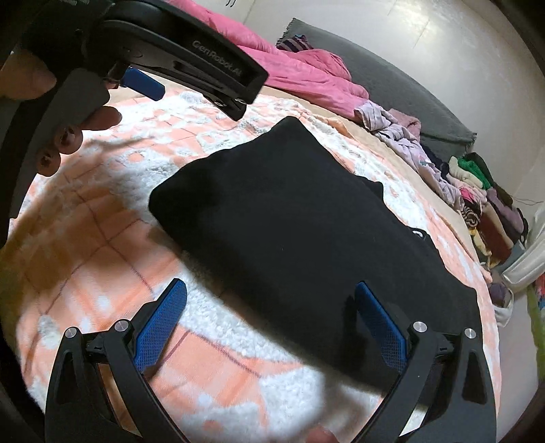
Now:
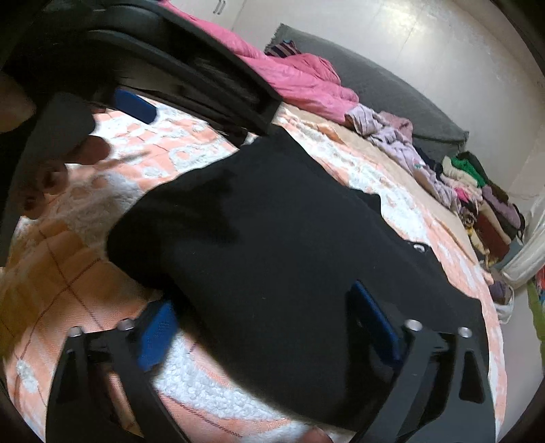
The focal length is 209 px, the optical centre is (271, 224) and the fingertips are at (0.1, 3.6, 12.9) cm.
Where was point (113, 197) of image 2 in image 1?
[150, 169]
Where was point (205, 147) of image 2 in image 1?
[228, 133]
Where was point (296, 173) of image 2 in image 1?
[310, 159]
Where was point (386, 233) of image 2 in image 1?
[387, 217]
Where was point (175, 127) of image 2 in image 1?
[199, 115]
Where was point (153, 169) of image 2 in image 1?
[184, 149]
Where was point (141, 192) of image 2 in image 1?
[175, 166]
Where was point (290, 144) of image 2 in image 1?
[303, 134]
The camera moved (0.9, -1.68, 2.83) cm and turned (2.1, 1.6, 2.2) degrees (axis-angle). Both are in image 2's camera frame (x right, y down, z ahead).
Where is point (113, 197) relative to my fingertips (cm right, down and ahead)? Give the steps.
Match in image 1: (150, 169)
Lens distortion: too large to triangulate
Depth ≈ 12.1 cm
Right of the camera ≈ -11.6 cm
Down from the camera ≈ -2.0 cm
Offset = (right, down, depth) - fingertips = (-11.6, -2.0, 12.1) - (0.1, 3.6, 12.9) = (-11.7, -5.6, -0.8) cm
If I closed now, would that point be between the fingertips? no
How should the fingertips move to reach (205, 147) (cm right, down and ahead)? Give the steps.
Match in image 1: (228, 133)
Lens distortion: too large to triangulate
Depth ≈ 21.6 cm
Right of the camera ≈ -7.4 cm
Down from the camera ≈ -8.6 cm
Offset = (right, down, depth) - fingertips = (-7.4, -8.6, 21.6) - (0.1, 3.6, 12.9) = (-7.5, -12.2, 8.7) cm
If I closed now, would that point be between the fingertips? no
